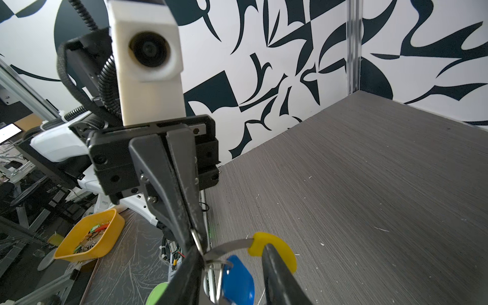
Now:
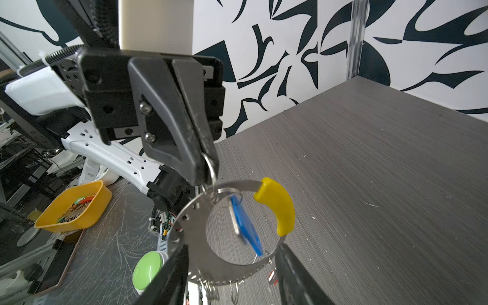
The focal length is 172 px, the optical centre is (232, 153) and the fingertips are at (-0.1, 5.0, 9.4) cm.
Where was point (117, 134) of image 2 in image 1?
[124, 194]
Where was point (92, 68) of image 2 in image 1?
[99, 153]
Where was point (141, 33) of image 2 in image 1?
[139, 109]
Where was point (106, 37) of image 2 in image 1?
[110, 109]
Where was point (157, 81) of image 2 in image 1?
[152, 160]
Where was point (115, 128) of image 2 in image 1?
[122, 190]
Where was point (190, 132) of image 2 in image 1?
[180, 209]
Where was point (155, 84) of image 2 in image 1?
[150, 163]
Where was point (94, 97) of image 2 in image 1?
[102, 173]
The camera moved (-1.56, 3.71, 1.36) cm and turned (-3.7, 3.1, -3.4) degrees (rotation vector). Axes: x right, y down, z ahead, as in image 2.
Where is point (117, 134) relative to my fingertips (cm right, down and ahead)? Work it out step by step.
Same point in image 1: (124, 194)
Lens distortion: small, but non-square pixels can throw off triangulation
Depth: about 13.7 cm
Right of the camera = (x - centre x) * depth / focal length = (117 - 232) * 13.7 / 172 = -9.2 cm
Down from the camera = (y - centre y) * depth / focal length = (134 - 153) * 13.7 / 172 = -1.5 cm
Offset = (right, down, depth) - fingertips = (-9.2, -1.5, 13.7) - (-0.1, 5.0, 9.4) = (-9.1, -6.5, 4.3) cm
Between the fingers? no
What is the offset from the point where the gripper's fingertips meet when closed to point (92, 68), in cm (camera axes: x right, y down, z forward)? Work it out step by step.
Same point in image 1: (99, 153)
Lens distortion: small
Without the rotation = (99, 153) rotated by (3.7, -3.1, 3.4) degrees = (84, 133)
Disparity in y = 133 - 68 = 65 px
Pixels from centre = 133 - 153 = -20 px
Depth = (focal length * move down - pixels from centre * move ahead) / disparity = (172 * 3.71 - (-20) * 1.36) / 65 = (638.12 - (-27.2)) / 65 = 665.32 / 65 = 10.2 cm
Right of the camera: about -8.3 cm
Down from the camera: about -4.8 cm
Offset = (right, down, depth) - fingertips = (-8.3, -4.8, 10.2) - (-0.1, 5.0, 9.4) = (-8.2, -9.8, 0.8) cm
Between the fingers? no
